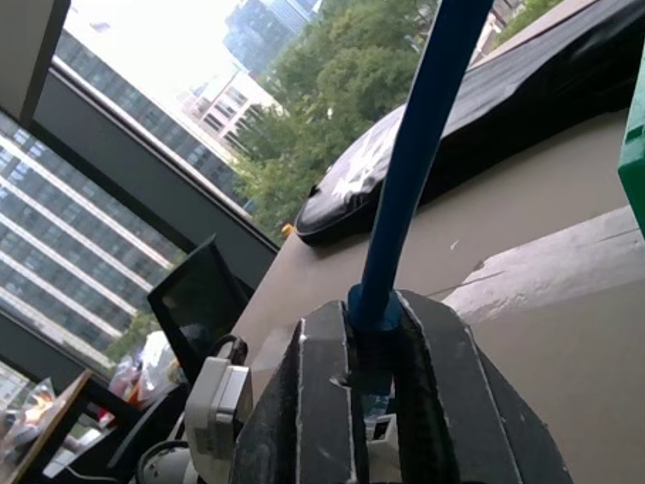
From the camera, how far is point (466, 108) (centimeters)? 53.3 cm
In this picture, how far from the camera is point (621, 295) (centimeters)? 26.8 cm
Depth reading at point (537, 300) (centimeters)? 31.2 cm
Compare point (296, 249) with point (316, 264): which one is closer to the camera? point (316, 264)
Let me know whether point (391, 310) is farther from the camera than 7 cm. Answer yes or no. yes
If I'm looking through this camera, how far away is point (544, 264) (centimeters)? 32.9 cm
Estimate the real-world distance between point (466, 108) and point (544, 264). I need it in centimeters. 24.7 cm
